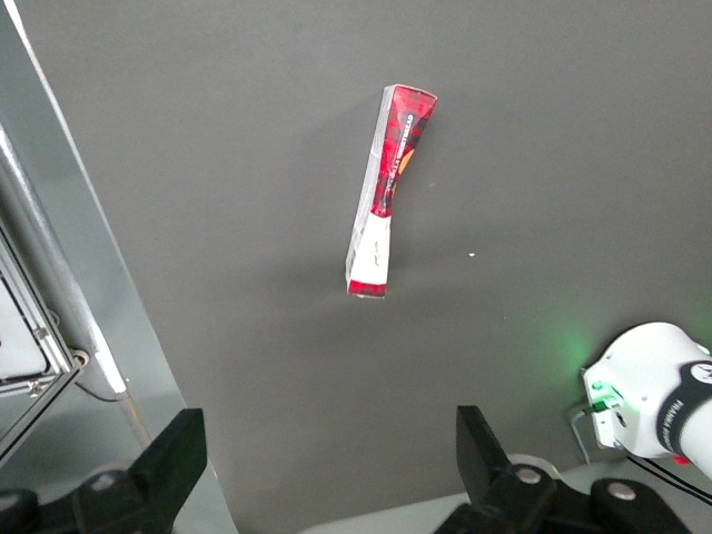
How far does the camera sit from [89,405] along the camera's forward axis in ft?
4.858

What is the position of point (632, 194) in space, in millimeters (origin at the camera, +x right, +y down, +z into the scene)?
(355, -102, 556)

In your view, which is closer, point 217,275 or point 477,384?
point 217,275

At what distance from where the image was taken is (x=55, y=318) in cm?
131.3

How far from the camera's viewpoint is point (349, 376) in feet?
2.033

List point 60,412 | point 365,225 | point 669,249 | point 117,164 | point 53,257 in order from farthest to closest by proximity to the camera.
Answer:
point 60,412 > point 53,257 > point 669,249 > point 117,164 > point 365,225

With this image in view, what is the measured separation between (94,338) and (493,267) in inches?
50.53

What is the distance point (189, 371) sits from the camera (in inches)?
23.23

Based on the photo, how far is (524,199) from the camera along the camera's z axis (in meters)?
0.546

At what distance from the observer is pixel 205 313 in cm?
56.1

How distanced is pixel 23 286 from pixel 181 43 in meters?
1.122

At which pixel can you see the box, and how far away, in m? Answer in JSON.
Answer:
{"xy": [384, 195], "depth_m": 0.414}

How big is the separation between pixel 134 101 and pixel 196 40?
94 mm

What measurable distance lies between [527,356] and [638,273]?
19.1 centimetres

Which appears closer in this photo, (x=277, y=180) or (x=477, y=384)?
(x=277, y=180)

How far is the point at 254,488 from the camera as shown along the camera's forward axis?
2.235 feet

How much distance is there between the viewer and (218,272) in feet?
1.781

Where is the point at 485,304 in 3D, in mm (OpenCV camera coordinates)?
(175, 43, 597)
